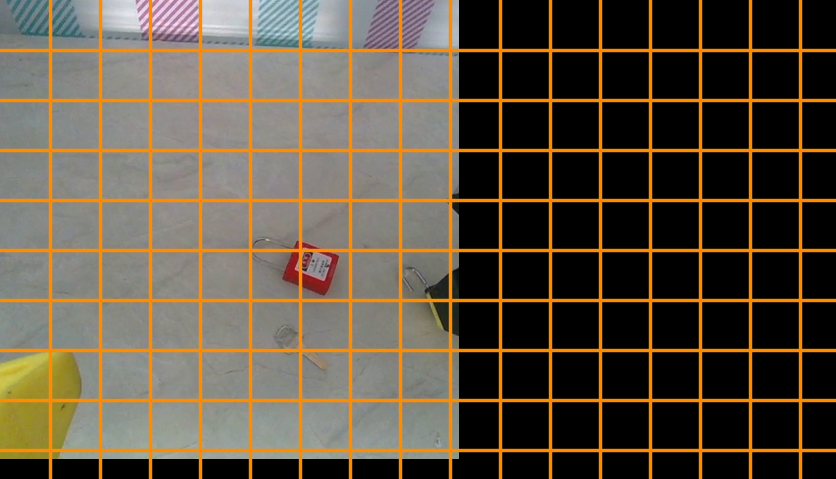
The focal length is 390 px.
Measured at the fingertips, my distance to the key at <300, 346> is twenty-seven centimetres.
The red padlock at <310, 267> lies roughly twenty-eight centimetres from the fingertips.
